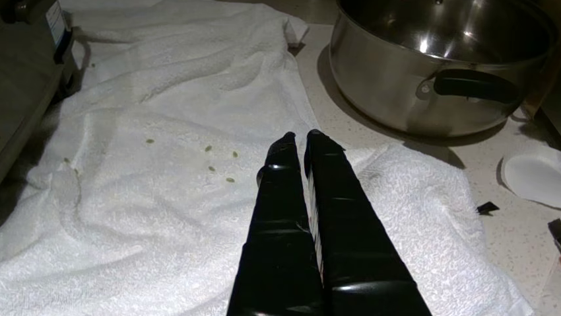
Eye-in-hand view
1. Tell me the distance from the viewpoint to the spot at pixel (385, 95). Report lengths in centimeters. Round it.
Maybe 46 centimeters.
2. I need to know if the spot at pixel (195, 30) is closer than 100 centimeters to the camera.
Yep.
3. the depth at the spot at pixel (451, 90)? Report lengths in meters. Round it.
Roughly 0.37 meters from the viewpoint.
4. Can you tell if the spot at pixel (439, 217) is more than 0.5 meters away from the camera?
Nope.
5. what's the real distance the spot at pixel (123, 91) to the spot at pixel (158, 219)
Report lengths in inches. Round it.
About 7 inches.
